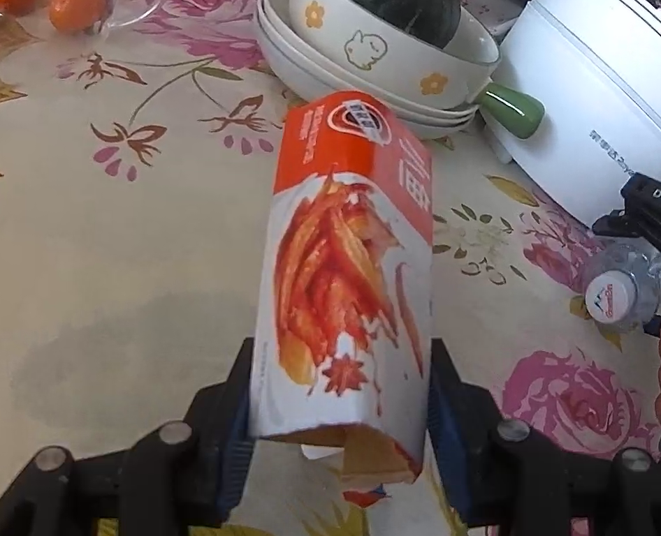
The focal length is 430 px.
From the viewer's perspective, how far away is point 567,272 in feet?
0.896

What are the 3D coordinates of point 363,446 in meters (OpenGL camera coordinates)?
(0.007, -0.040, -0.090)

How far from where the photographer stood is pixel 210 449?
74 millimetres

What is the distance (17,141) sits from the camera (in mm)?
157

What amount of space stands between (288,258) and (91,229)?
10.0 cm

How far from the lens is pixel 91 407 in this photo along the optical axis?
11.8 centimetres

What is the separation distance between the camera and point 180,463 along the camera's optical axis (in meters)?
0.071

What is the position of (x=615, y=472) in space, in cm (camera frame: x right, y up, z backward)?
(5.4, -4.1, -6.3)

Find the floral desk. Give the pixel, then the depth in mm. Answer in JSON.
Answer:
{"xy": [33, 251], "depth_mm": 136}

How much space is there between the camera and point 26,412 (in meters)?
0.107

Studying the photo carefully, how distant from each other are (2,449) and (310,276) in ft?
0.371

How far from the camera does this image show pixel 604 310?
9.13 inches

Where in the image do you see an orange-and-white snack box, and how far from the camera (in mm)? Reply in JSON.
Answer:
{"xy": [351, 272], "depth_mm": 94}

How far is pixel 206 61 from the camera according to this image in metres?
0.245

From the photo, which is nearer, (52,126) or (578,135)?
(52,126)

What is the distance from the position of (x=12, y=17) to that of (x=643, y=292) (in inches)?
17.82

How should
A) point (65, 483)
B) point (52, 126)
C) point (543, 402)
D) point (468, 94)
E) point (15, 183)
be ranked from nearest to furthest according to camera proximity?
1. point (65, 483)
2. point (15, 183)
3. point (52, 126)
4. point (543, 402)
5. point (468, 94)

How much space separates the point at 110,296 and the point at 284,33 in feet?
0.553

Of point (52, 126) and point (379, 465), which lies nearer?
point (379, 465)
